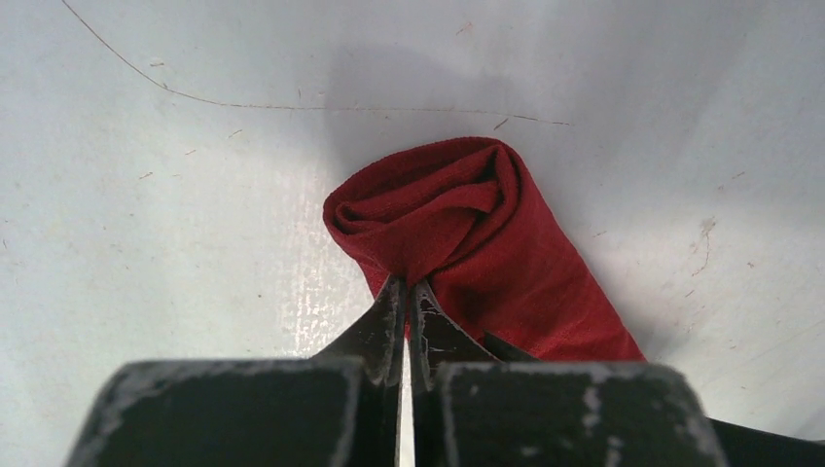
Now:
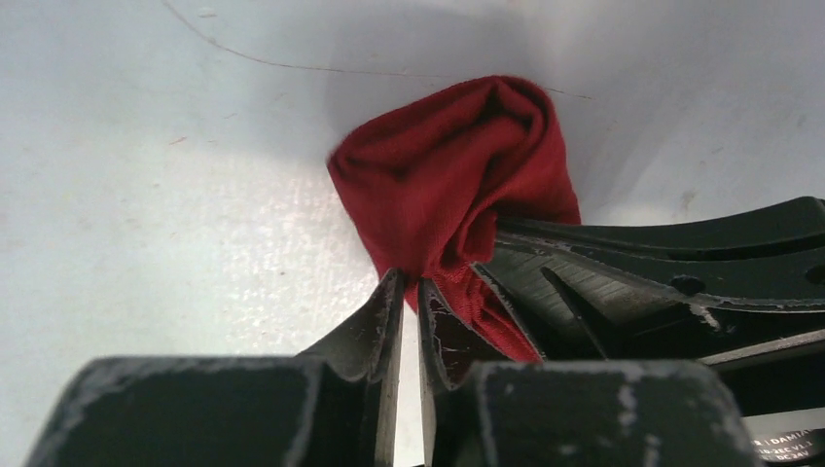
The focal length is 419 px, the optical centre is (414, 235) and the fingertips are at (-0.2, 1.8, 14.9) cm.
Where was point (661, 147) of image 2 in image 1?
[665, 173]
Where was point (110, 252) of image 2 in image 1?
[99, 273]
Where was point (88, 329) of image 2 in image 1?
[88, 339]
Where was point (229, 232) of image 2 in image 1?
[203, 257]
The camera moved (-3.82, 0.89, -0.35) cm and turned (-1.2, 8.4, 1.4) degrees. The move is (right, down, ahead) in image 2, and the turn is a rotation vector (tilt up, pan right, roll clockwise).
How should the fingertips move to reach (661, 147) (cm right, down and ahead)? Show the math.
Match in image 1: (665, 173)
Lens distortion: small
Without the rotation = (665, 173) rotated by (1.2, -8.4, -1.4) degrees = (587, 164)
Parallax in x = 587 - 661 = -74 px
Pixels from centre = 587 - 414 = 173 px
Depth = (focal length · move right - pixels from centre · move ahead) / parallax = (419 · (-3.82) - 173 · (-0.35)) / (-74) = (-1600.58 - (-60.55)) / (-74) = -1540.03 / (-74) = 20.8 cm
Right of the camera = (x - centre x) · depth / focal length = (661 - 414) · 20.8 / 419 = 12.3 cm
Down from the camera = (y - centre y) · depth / focal length = (147 - 235) · 20.8 / 419 = -4.4 cm
From the fingertips = (right, down, depth) - fingertips = (12.3, -4.4, 20.8) - (-0.2, 1.8, 14.9) = (12.5, -6.2, 5.9) cm
Between the fingers? no
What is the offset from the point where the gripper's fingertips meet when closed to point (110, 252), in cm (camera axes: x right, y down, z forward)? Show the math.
Match in image 1: (99, 273)
Lens distortion: small
Without the rotation = (99, 273) rotated by (1.2, -8.4, -1.4) degrees = (-8, 278)
Parallax in x = -8 - 110 = -118 px
Pixels from centre = -8 - 414 = -422 px
Depth = (focal length · move right - pixels from centre · move ahead) / parallax = (419 · (-3.82) - (-422) · (-0.35)) / (-118) = (-1600.58 - 147.7) / (-118) = -1748.28 / (-118) = 14.8 cm
Right of the camera ≈ -10.9 cm
Down from the camera ≈ 0.6 cm
From the fingertips = (right, down, depth) - fingertips = (-10.9, 0.6, 14.8) - (-0.2, 1.8, 14.9) = (-10.7, -1.2, -0.1) cm
Between the fingers? no
